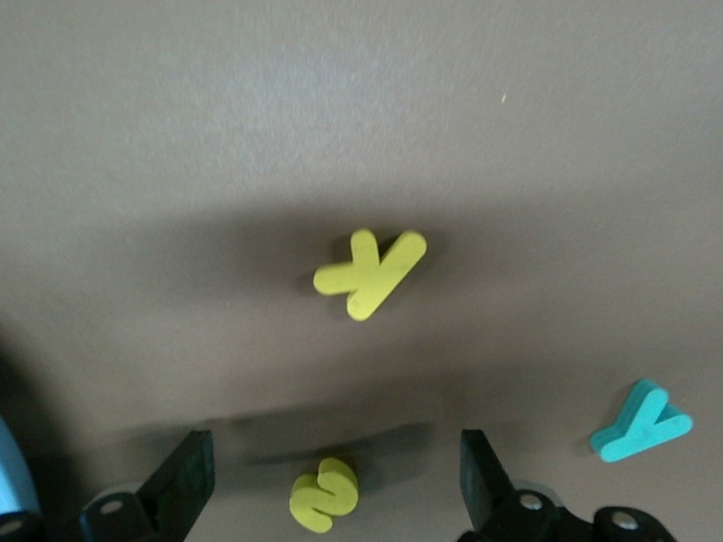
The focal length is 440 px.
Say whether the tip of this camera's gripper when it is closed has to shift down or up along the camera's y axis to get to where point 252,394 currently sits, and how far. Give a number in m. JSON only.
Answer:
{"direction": "up", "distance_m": 0.022}

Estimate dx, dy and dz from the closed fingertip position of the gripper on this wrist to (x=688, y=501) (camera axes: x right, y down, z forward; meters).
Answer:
(0.138, 0.027, 0.007)

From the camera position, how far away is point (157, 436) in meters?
0.150

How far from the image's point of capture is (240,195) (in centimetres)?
13.6

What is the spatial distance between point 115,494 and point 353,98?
0.410 feet

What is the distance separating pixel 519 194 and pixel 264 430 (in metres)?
0.118

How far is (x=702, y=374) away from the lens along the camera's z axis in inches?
6.31

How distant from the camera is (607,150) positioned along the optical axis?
5.55 inches

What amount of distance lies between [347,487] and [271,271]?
3.14 inches

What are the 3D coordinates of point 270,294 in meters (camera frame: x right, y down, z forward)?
(-0.031, 0.006, 0.143)

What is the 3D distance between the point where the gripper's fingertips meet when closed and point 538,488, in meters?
0.079

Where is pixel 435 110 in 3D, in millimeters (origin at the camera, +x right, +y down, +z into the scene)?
(22, -51, 135)

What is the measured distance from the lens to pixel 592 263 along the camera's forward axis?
148 millimetres

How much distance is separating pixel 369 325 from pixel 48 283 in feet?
0.339

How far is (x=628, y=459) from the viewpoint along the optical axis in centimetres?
16.6

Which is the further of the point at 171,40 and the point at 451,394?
the point at 451,394

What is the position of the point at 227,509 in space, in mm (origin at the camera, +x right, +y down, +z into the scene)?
(-50, 85, 158)

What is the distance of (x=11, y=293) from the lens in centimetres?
13.7

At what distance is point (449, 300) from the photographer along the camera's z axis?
0.484 feet

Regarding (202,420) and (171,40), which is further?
(202,420)

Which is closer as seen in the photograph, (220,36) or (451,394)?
(220,36)

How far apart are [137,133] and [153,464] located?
0.364ft

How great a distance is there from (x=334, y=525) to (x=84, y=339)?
0.110 meters

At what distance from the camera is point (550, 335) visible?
15.3 centimetres

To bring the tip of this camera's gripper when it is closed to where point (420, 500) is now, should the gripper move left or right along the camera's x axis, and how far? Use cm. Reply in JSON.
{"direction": "right", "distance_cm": 3.1}
